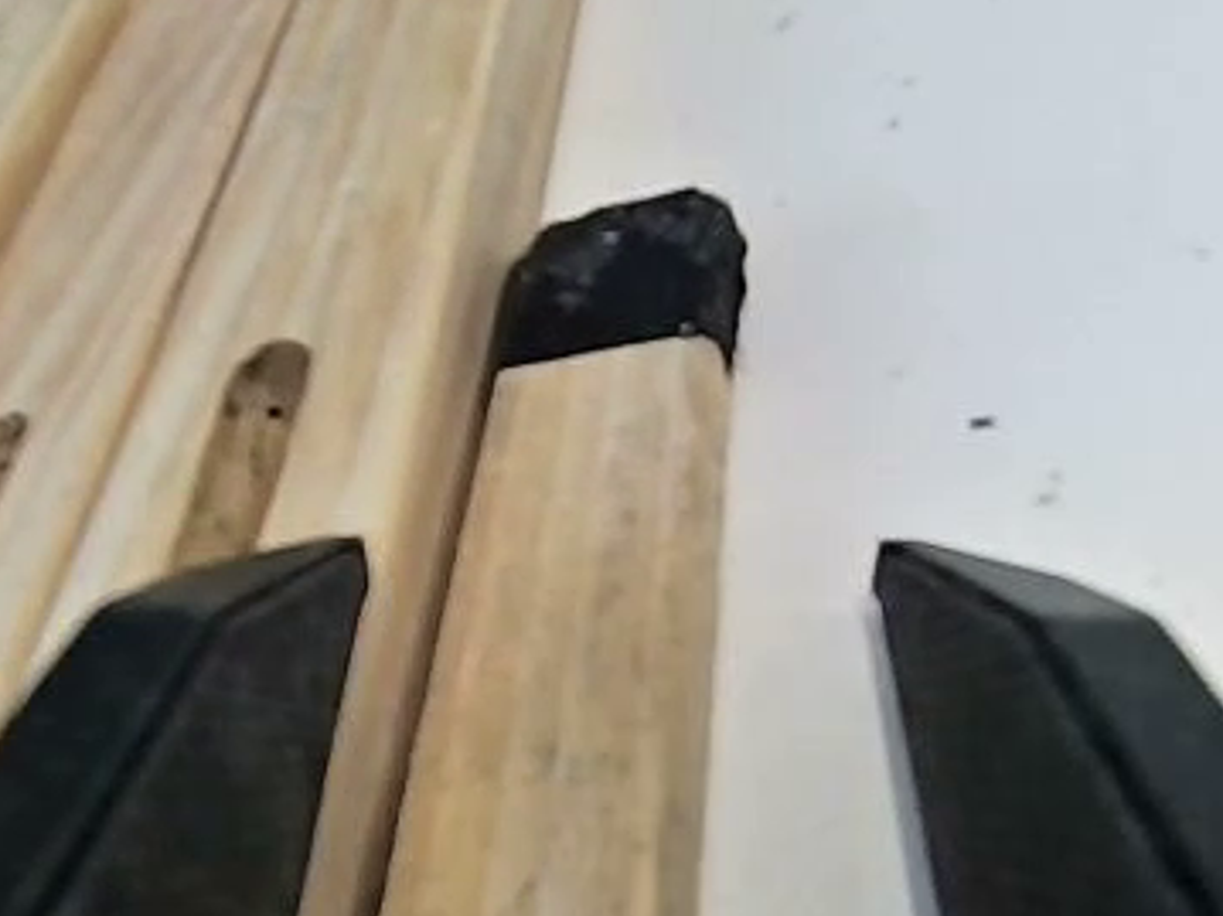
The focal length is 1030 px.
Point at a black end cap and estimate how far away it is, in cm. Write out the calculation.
Pixel: (625, 284)
Opposite edges: (509, 277), (744, 277)
Span in the image = 744 − 509 = 235 px
Physical span ≈ 2.9 cm
Depth = focal length × physical span / span in the image = 1030 × 2.9 / 235 = 12.7 cm
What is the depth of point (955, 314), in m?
0.116
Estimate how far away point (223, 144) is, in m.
0.147
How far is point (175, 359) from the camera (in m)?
0.125
